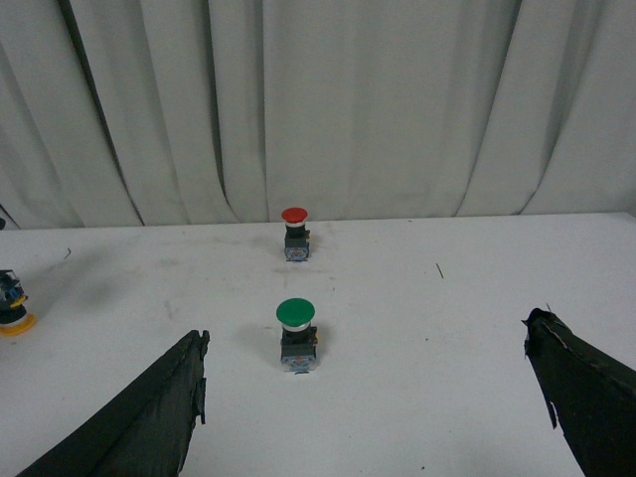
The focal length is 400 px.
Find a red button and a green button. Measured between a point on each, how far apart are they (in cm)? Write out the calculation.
Red button: at (294, 214), depth ≈ 57.9 cm
Green button: at (294, 312), depth ≈ 38.9 cm
Difference in the image plane ≈ 11.1 cm
Depth difference = 57.9 − 38.9 = 19.0 cm
Total distance = √(difference in the image plane² + depth difference²) = √(11.1² + 19.0²) = 22.0 cm
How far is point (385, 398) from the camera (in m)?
0.39
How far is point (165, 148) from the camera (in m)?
0.62
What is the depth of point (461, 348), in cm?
44.5
